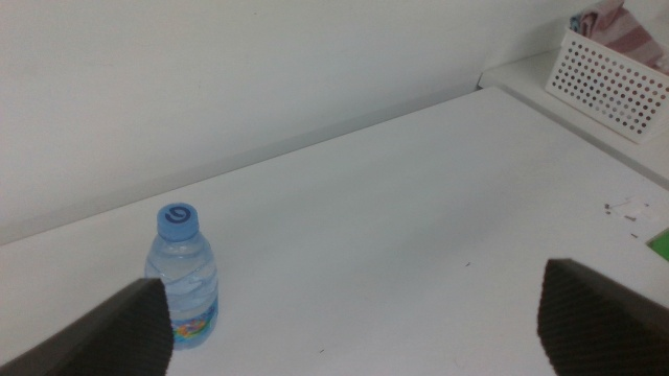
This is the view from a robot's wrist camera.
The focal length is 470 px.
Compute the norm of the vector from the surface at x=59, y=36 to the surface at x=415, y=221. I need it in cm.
47.7 cm.

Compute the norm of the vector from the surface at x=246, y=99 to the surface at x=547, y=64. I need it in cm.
76.1 cm.

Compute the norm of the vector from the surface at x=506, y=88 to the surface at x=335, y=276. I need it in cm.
64.6 cm.

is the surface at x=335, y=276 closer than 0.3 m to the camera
Nope.

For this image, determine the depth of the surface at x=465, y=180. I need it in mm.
735 mm.

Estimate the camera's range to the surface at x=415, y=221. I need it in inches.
25.8 in.

